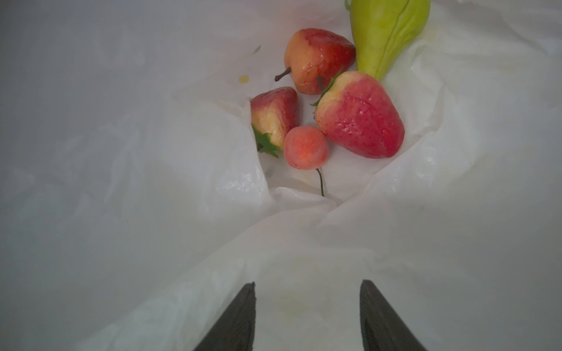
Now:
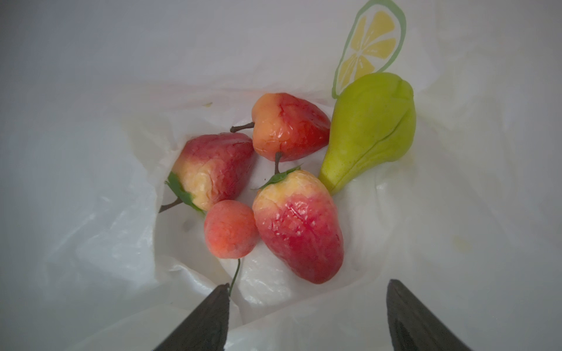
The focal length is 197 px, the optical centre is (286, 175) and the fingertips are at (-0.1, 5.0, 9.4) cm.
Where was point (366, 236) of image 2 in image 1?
[418, 108]
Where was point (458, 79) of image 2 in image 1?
out of view
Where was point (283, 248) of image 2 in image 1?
[352, 131]
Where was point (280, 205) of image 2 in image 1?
[339, 98]
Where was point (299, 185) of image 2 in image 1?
[348, 77]
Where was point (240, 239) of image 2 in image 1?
[317, 143]
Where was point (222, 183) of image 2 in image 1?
[286, 117]
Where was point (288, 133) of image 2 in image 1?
[321, 56]
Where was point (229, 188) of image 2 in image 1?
[292, 122]
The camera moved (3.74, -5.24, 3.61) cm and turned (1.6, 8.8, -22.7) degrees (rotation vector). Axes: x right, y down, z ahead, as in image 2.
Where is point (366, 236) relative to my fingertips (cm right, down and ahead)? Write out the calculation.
In image 1: (418, 108)
Lens distortion: small, but non-square pixels can throw off triangulation
Estimated depth ≈ 15.5 cm
Right of the camera ≈ 6.3 cm
Down from the camera ≈ 4.5 cm
From the fingertips = (right, down, depth) − fingertips = (6.3, 4.5, 15.5) − (-0.1, 5.0, 9.4) = (6.4, -0.5, 6.1) cm
Is that point where the fingertips would close? no
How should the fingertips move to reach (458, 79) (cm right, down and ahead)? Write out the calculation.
In image 1: out of view, so can't triangulate
Estimated depth ≈ 20.1 cm
Right of the camera ≈ 17.6 cm
Down from the camera ≈ -9.2 cm
From the fingertips = (right, down, depth) − fingertips = (17.6, -9.2, 20.1) − (-0.1, 5.0, 9.4) = (17.7, -14.2, 10.7) cm
Is that point where the fingertips would close? no
